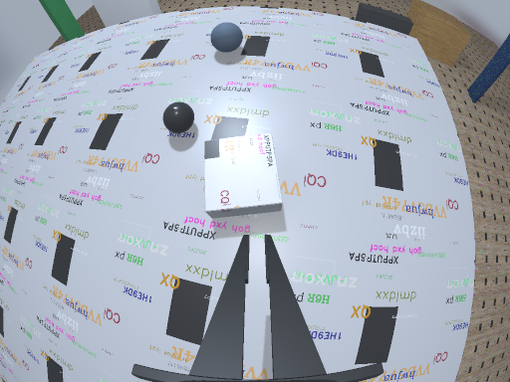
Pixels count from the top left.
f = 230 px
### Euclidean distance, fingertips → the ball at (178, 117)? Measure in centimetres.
18.8 cm

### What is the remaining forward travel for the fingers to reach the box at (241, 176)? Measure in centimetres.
9.2 cm

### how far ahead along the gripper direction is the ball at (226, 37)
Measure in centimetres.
28.0 cm

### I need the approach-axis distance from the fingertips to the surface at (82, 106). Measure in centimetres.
26.4 cm

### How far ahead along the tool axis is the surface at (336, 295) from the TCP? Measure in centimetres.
0.9 cm

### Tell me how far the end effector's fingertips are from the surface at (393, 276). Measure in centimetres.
18.4 cm

